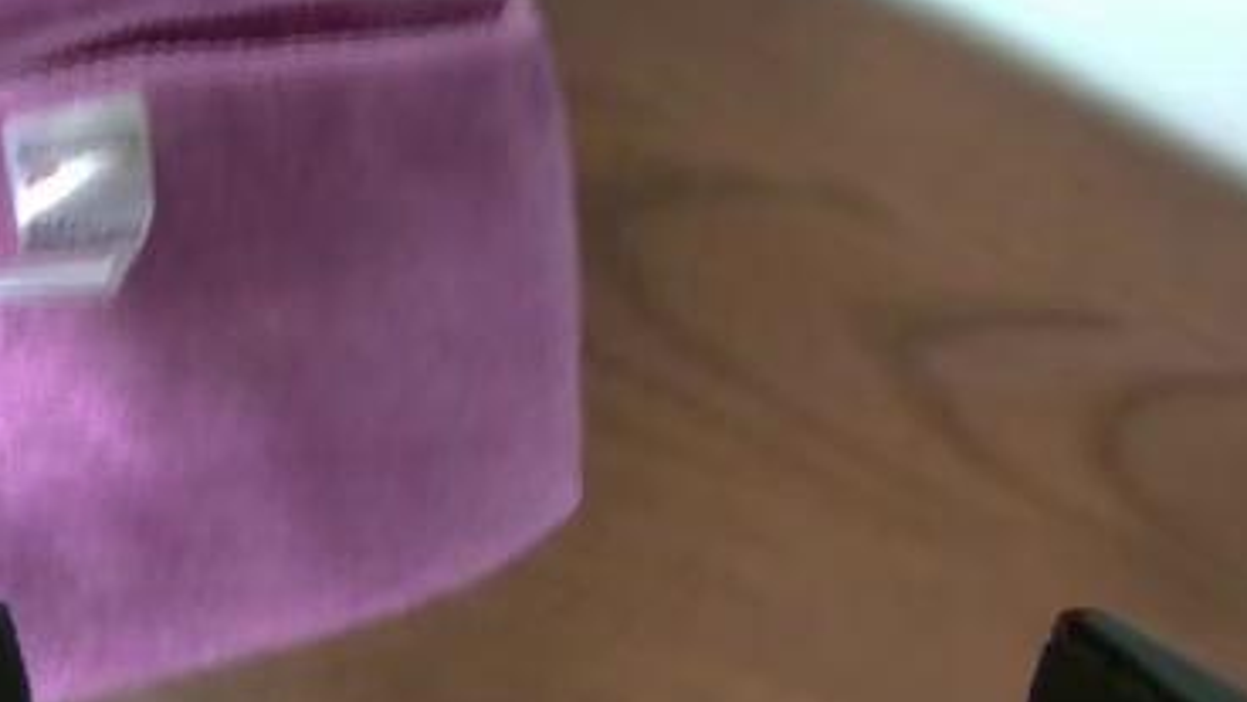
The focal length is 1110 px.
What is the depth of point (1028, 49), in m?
0.39
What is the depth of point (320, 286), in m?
0.18
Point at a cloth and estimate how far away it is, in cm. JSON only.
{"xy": [211, 459], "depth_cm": 17.7}
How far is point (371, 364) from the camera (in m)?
0.18
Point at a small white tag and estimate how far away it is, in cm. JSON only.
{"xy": [76, 147], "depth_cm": 15.8}
